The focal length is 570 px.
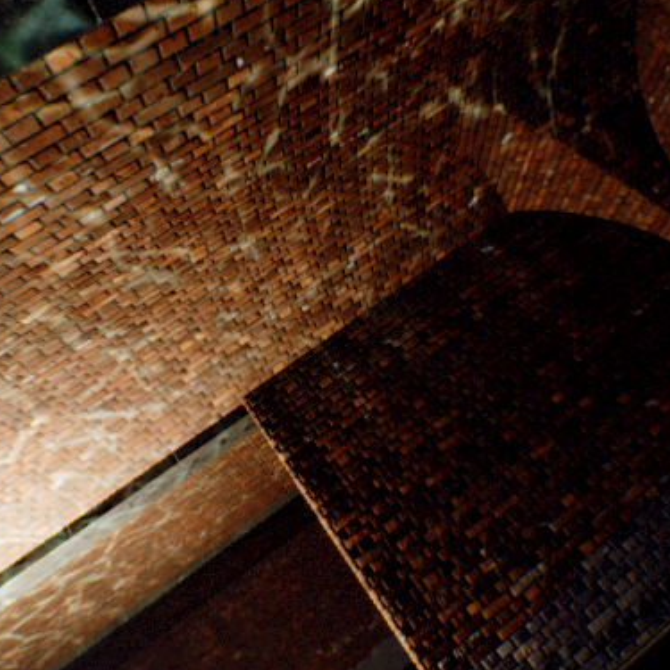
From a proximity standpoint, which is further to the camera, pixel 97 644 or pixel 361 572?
pixel 97 644

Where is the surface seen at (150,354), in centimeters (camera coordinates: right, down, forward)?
(-159, 16, 480)

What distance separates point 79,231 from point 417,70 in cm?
267

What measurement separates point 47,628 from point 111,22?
9514 mm

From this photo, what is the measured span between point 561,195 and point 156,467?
17.1 ft

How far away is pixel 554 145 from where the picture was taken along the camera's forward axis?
5689 millimetres

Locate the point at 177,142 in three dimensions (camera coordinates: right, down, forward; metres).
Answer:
(-0.91, -1.11, 3.16)

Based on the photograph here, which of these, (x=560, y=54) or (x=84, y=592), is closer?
(x=560, y=54)

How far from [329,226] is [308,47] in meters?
1.97

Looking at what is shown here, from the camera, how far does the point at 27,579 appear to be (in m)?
5.73

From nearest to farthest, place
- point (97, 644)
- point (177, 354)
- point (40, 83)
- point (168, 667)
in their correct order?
point (40, 83)
point (177, 354)
point (97, 644)
point (168, 667)

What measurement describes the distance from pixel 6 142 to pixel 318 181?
2515mm

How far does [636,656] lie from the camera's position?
3008 mm

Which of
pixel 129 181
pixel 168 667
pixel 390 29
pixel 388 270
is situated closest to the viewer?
pixel 129 181

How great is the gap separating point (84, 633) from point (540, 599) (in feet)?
26.2

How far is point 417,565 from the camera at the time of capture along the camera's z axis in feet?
17.3

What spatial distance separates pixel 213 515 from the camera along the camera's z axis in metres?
9.57

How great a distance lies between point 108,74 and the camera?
2421 mm

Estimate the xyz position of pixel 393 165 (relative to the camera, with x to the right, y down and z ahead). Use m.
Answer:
(0.50, -1.49, 4.98)

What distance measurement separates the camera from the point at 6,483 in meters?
4.81

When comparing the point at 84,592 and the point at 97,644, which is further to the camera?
the point at 97,644

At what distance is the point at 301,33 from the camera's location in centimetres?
305

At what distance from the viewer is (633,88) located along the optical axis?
19.2ft
